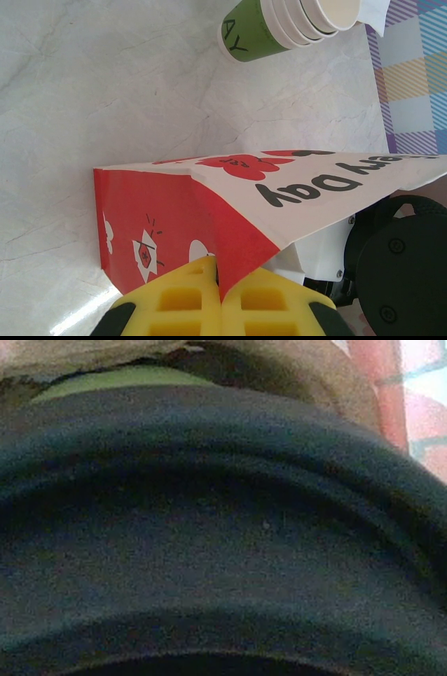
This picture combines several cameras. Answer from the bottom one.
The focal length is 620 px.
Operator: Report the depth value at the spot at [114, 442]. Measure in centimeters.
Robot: 6.3
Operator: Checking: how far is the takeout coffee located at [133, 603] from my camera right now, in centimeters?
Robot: 5.2
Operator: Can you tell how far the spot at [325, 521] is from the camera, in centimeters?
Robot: 6.9
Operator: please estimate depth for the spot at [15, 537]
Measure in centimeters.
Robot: 6.1
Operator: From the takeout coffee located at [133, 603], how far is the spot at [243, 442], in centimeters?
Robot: 2.2
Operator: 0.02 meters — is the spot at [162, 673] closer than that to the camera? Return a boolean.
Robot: False
